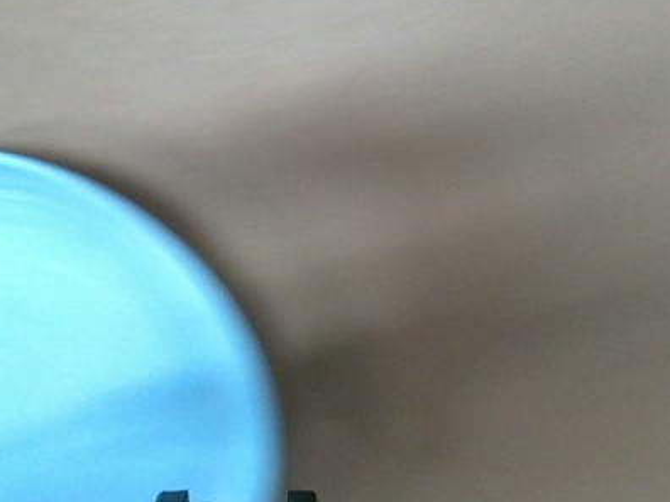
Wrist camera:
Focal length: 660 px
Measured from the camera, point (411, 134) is 208 mm away.
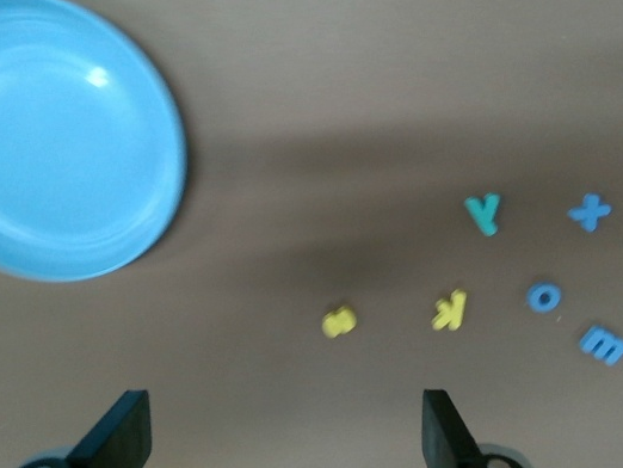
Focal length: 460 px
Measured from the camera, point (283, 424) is 426 mm away.
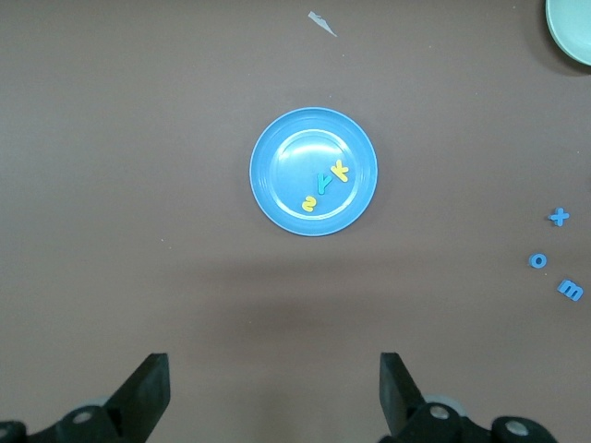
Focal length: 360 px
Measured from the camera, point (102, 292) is 600 mm away.
